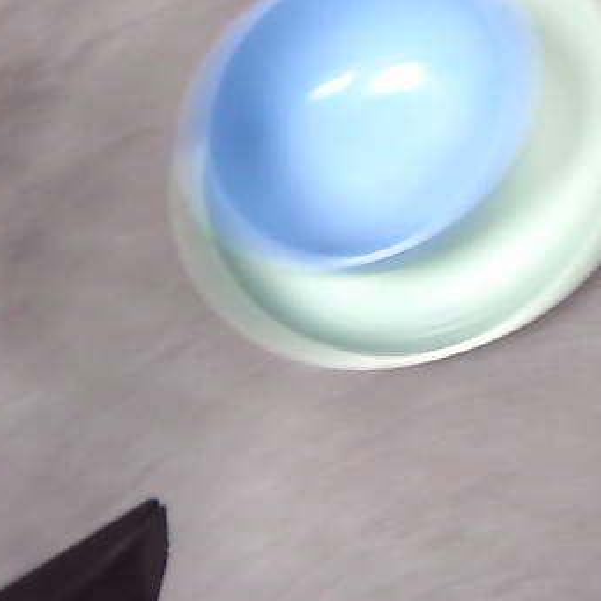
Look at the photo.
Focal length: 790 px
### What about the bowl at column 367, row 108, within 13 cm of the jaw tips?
No

